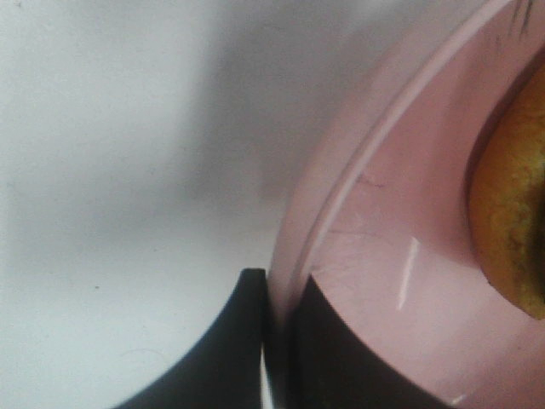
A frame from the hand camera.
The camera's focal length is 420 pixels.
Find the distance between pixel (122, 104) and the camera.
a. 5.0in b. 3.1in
a

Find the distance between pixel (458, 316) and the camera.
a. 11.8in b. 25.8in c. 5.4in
c

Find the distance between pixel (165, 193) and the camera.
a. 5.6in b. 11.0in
a

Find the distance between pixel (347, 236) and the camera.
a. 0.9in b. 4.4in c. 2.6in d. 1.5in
b

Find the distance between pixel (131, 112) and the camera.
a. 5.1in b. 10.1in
a

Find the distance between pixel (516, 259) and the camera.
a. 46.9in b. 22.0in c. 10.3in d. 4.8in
d

